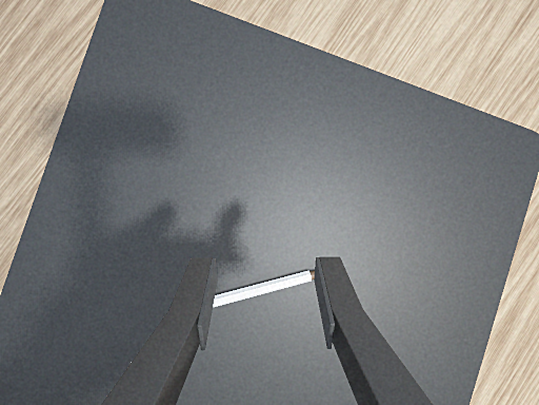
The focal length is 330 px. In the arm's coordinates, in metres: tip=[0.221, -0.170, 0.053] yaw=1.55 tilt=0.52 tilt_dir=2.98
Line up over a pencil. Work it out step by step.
Pencil: pixel (263, 288)
Spot straight below the gripper: (251, 235)
Error right in the image ≈ 0.010 m
Error up in the image ≈ -0.043 m
Image right, in the arm's axes = (cos(yaw), sin(yaw)) = (cos(1.55), sin(1.55)) = (0.021, 1.000)
Image up, in the arm's axes = (-sin(yaw), cos(yaw)) = (-1.000, 0.021)
Move = error right × image right + error up × image up = 0.010 × (0.021, 1.000) + (-0.043) × (-1.000, 0.021) = (0.043, 0.009) m
New position = tip + move = (0.221, -0.170) + (0.043, 0.009) = (0.264, -0.161) m
Length of the move = √(0.043² + 0.009²) = 0.044 m
Already lined up (within 0.02 m)? 0.044 ≥ 0.02, so no
